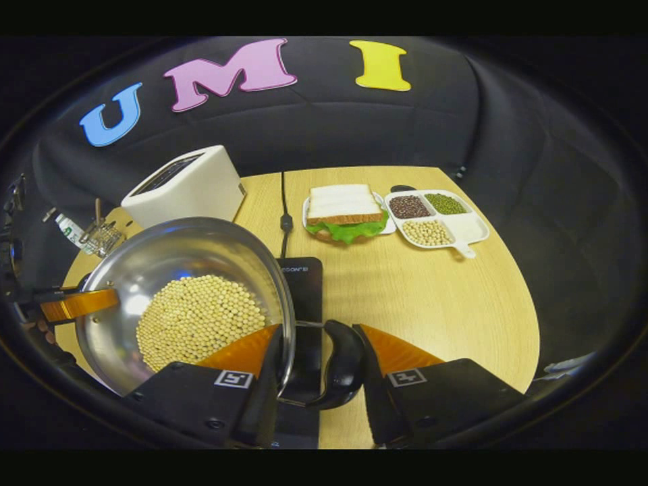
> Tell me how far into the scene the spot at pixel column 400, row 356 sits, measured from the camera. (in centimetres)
8.3 cm
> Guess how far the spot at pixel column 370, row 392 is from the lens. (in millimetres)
64 mm
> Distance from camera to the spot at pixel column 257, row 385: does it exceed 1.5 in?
yes
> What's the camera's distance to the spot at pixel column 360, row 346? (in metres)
0.102 m
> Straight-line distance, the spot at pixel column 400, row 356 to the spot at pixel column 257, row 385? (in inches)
2.8 in
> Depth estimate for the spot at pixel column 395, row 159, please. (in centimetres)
55.9 cm
